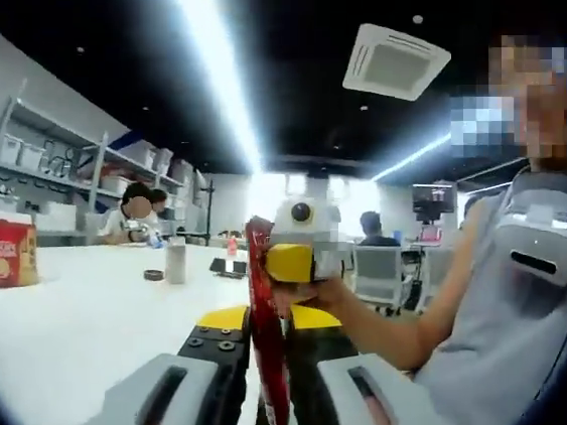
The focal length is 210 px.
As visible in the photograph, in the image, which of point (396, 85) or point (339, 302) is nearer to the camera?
point (339, 302)

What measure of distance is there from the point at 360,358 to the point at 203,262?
48.12 inches

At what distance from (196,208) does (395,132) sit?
11.006 ft

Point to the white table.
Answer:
(81, 317)

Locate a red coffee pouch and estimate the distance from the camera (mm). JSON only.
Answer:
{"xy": [265, 297], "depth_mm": 98}

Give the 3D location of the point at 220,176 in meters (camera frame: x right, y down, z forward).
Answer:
(-1.683, -0.949, 5.427)

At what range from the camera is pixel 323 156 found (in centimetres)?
461.4

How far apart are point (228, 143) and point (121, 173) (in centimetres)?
220.0

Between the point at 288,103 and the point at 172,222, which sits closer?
the point at 288,103

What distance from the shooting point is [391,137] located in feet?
11.028

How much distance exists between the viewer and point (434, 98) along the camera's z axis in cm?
197.6

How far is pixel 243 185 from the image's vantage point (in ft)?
17.636

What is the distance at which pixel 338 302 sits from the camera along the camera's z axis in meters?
0.248

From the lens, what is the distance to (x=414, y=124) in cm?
275.6

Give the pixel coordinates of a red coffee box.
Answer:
(2, 252)

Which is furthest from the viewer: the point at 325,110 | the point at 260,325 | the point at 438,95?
the point at 325,110

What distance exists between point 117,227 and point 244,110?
95.02 inches

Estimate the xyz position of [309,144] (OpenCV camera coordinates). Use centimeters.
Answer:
(52.4, -134.3, 404.9)

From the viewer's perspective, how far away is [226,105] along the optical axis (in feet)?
9.004

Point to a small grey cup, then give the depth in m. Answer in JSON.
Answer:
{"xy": [176, 264], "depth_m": 0.666}

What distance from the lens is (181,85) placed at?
2.142 m
